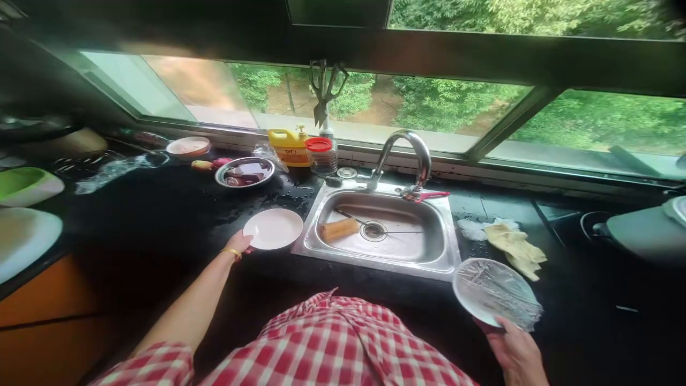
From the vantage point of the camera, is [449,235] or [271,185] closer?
[449,235]

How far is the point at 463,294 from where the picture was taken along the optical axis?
0.366 metres

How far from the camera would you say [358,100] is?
13.394ft

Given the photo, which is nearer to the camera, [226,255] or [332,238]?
[226,255]

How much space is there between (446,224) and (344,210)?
0.390 meters

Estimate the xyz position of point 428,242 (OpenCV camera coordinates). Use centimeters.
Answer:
(31.8, 25.3, 63.0)

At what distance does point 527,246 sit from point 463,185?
1.093ft

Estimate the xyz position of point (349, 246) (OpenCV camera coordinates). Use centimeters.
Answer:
(2.6, 28.2, 64.5)

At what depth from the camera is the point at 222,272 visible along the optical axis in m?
0.362

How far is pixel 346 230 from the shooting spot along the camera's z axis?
670mm

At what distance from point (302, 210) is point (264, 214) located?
0.127 m

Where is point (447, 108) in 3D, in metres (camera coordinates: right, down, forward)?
(2.149, -2.254, 3.493)

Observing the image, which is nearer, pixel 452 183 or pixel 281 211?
pixel 281 211

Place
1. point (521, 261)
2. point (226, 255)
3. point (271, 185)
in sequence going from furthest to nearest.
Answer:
point (271, 185)
point (521, 261)
point (226, 255)

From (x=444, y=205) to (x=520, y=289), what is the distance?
345mm

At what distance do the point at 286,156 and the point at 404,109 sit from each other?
4.385 meters

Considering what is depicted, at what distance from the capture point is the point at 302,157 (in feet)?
2.302

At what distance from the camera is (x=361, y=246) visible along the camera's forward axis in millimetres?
650

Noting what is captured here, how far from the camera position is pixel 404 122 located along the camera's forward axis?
4225 mm

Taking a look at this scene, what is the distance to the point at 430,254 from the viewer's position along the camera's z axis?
60.7 cm

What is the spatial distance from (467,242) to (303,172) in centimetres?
71.3

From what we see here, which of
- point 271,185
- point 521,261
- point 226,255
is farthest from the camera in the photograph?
point 271,185

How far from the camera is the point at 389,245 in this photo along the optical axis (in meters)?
0.662
